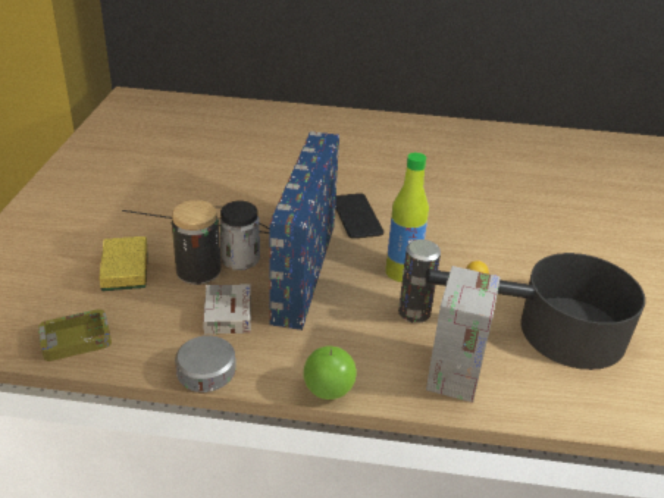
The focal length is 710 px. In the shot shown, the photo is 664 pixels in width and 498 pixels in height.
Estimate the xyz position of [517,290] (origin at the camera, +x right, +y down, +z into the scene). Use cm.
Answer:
(28.0, 6.2, 108.4)

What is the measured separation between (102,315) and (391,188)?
0.650m

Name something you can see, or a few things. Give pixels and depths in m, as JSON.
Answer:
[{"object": "bottle", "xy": [407, 216], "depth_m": 1.156}, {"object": "phone", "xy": [357, 216], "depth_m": 1.379}, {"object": "box", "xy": [303, 231], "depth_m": 1.016}]

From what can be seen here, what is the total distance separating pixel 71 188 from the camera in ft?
4.685

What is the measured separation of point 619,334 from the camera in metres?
1.051

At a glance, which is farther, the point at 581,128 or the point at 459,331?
the point at 581,128

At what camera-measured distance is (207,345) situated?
1043 mm

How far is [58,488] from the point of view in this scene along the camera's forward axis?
1.770 feet

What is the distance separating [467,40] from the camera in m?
1.651

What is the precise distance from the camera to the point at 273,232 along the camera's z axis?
1.027 meters

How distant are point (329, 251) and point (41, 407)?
825 mm

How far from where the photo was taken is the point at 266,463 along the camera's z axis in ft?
1.618

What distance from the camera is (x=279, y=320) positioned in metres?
1.125

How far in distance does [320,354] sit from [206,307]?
22.7cm

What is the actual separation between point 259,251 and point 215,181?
29.3cm

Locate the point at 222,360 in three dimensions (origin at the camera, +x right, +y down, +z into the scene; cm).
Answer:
(-15.5, 15.8, 102.1)
